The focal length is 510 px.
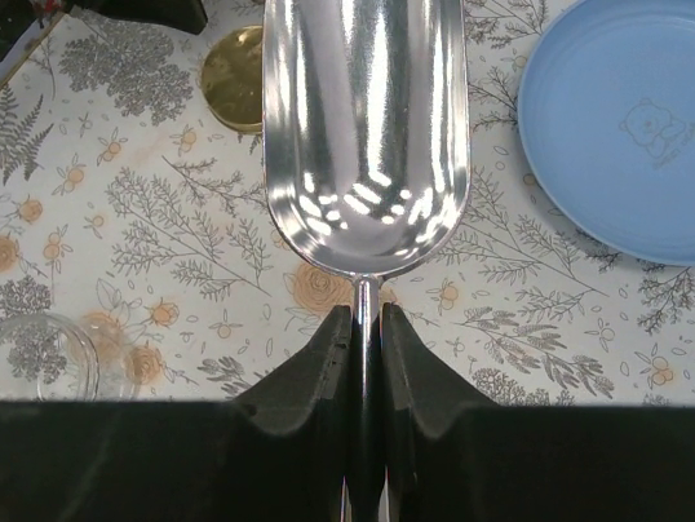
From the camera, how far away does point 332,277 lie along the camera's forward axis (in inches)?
14.09

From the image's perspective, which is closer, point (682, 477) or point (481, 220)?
point (682, 477)

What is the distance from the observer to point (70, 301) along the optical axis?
38.4 centimetres

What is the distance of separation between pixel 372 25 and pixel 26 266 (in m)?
0.365

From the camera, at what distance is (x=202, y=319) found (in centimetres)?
36.7

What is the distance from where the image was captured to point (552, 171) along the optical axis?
33.6 centimetres

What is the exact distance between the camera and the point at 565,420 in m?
0.034

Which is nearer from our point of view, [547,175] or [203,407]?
[203,407]

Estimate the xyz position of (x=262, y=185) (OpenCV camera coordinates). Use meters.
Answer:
(-0.062, -0.056, 0.375)

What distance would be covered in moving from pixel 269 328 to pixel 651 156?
0.945 feet

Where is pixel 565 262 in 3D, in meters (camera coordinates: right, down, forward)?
(0.147, 0.001, 0.335)

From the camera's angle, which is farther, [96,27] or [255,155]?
[96,27]

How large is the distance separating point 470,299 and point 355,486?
9.56 inches

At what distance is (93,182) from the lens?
1.298ft

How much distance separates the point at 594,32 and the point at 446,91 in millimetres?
279

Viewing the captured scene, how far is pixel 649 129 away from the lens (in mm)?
335

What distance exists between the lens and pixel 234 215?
37.5cm

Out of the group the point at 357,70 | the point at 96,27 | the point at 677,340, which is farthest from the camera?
the point at 96,27

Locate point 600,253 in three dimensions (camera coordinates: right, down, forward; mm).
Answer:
(170, -5, 333)

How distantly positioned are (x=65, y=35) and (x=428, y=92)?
403 millimetres

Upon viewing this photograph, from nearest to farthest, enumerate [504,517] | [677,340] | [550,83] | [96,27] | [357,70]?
[504,517] < [357,70] < [677,340] < [550,83] < [96,27]

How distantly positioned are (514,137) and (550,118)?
27mm

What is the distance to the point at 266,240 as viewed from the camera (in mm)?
368
